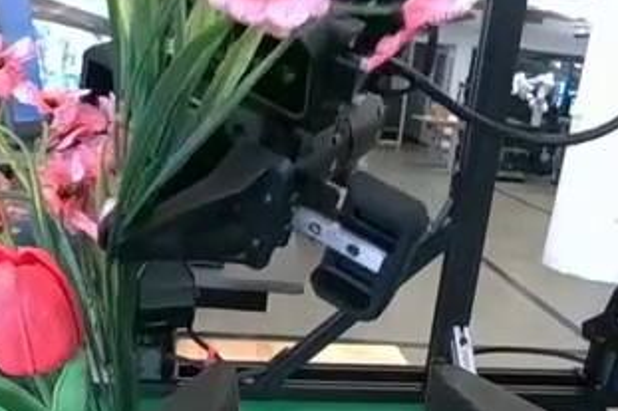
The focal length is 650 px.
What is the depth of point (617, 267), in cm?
420.3
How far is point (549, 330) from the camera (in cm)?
341.5
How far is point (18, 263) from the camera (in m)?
0.20
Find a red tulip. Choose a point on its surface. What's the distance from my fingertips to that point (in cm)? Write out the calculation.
Where the fingertips would meet: at (337, 390), depth ~ 11.0 cm
Red tulip: at (22, 300), depth ~ 20.2 cm
Ahead = object depth - fingertip depth = 20.2 - 11.0 = 9.2 cm
Right of the fingertips ~ -9.0 cm
Down from the fingertips ~ -1.2 cm
Straight-line distance = sqrt(ahead**2 + right**2 + down**2) = sqrt(9.2**2 + (-9.0)**2 + (-1.2)**2) = 12.9 cm
